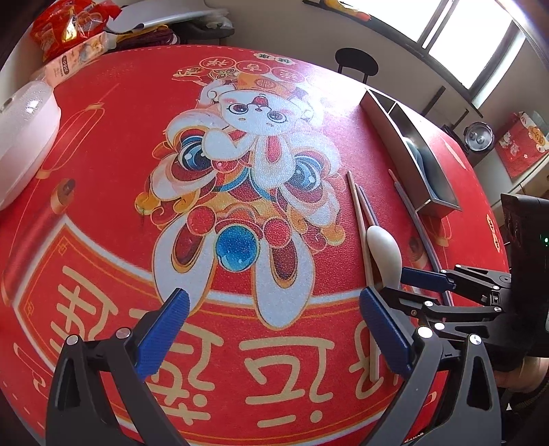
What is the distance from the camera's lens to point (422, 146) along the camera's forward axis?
11.52 inches

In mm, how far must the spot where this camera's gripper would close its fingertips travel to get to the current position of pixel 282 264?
40

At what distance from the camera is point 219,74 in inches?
11.45

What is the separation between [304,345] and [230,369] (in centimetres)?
5.9

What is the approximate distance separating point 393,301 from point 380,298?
7.8cm

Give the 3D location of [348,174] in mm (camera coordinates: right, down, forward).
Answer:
(89, -64, 234)

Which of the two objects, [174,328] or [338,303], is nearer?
[174,328]

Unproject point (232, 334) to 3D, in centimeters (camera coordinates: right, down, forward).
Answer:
(-2.9, 7.6, 13.6)

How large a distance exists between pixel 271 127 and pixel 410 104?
143.9 centimetres

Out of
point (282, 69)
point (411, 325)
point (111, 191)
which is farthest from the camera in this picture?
point (282, 69)

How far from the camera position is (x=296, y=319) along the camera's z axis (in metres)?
0.15

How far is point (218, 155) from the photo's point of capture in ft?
0.67

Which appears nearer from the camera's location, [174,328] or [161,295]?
[174,328]

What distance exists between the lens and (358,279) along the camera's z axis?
0.18 meters

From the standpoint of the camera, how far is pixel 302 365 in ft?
0.44

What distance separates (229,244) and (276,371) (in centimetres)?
10.6

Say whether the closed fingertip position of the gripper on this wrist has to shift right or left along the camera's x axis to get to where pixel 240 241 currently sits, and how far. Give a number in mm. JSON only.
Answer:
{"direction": "left", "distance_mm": 26}

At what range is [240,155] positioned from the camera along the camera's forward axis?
211mm

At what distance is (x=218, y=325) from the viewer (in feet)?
0.45

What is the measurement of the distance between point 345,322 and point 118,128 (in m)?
0.33

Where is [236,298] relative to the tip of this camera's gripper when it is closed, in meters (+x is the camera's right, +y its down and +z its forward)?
(-0.026, 0.017, 0.018)

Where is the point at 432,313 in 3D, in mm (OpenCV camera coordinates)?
(109, 58, 106)

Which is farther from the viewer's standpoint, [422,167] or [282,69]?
[282,69]

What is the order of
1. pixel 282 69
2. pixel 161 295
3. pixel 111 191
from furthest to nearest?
pixel 282 69 > pixel 111 191 > pixel 161 295

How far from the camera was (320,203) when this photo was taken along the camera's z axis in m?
0.21

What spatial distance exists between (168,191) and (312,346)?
17.9cm

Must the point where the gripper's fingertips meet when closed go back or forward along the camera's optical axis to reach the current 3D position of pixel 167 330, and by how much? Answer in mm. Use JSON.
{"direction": "back", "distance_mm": 48}
